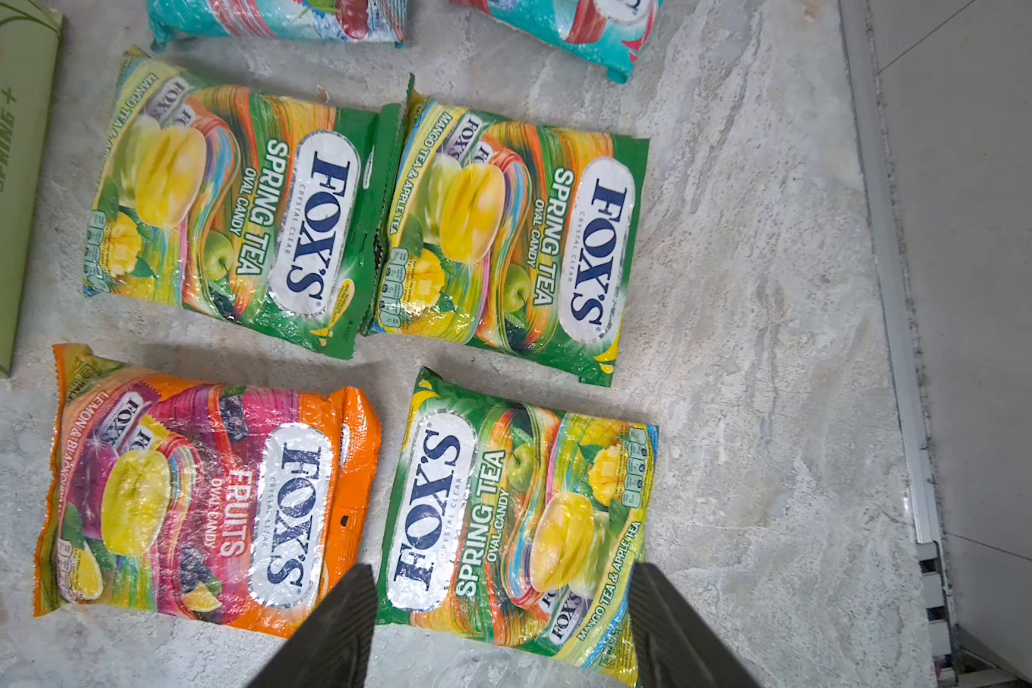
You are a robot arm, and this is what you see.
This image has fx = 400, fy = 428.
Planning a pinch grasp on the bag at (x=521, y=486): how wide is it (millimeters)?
145 millimeters.

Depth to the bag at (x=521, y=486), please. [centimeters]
22.1 centimeters.

